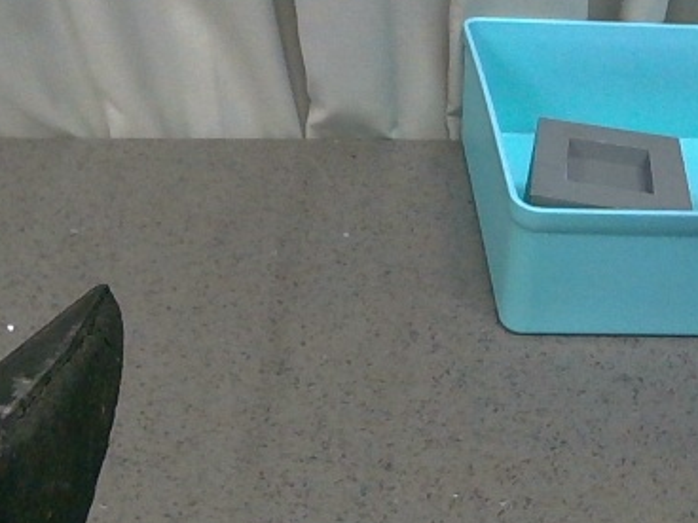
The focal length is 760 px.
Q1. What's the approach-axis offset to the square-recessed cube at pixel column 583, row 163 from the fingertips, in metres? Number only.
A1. 0.331

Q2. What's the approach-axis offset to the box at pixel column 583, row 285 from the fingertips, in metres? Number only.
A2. 0.252

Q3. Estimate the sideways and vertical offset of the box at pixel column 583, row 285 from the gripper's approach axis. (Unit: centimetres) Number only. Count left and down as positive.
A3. -11.6, 20.1

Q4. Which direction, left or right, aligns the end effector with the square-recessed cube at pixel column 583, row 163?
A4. right

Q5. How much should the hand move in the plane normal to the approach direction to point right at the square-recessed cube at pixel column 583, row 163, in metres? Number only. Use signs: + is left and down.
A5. -0.131, 0.168

